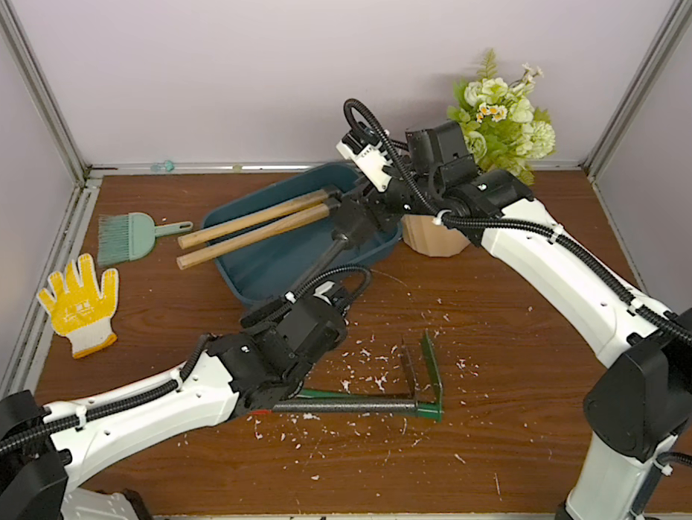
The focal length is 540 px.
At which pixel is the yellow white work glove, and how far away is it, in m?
(82, 312), 1.001 m
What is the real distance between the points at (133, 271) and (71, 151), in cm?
34.3
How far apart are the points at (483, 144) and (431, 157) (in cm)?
28.2
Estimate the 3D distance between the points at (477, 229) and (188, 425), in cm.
36.5
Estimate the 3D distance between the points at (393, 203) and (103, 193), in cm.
75.9
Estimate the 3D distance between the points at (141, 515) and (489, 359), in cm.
60.1
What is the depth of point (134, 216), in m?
1.154
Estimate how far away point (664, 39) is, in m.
0.980
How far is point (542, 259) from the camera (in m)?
0.537
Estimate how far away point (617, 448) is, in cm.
51.0
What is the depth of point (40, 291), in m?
1.082
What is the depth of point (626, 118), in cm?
112.1
